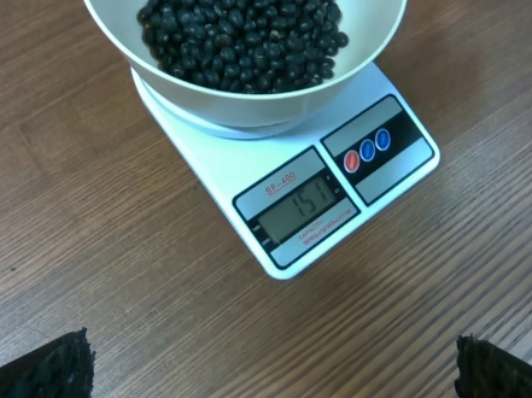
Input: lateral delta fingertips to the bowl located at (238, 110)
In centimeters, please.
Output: Looks like 2 centimeters to the left.
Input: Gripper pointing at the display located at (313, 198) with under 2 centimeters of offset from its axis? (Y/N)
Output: N.
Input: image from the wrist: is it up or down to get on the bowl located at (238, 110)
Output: Up, toward the bowl located at (238, 110).
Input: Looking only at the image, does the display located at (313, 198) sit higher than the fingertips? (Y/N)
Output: Y.
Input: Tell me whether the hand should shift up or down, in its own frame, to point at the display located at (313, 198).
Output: Move the gripper down.
